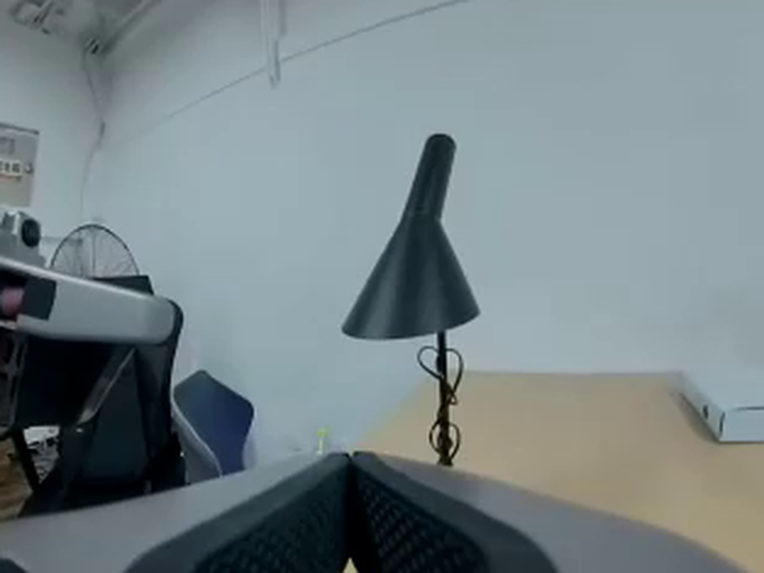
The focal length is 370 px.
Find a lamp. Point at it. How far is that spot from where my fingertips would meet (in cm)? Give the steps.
Where the fingertips would meet: pixel (336, 446), depth ≈ 10.7 cm
Lamp: pixel (418, 291), depth ≈ 34.5 cm
Ahead = object depth − fingertip depth = 34.5 − 10.7 = 23.8 cm
Right of the fingertips ≈ 6.4 cm
Down from the fingertips ≈ -3.7 cm
Total distance = √(ahead² + right² + down²) = √(23.8² + 6.4² + (-3.7)²) = 24.9 cm
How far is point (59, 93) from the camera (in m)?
2.12
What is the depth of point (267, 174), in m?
1.62
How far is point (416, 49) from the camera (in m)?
1.29
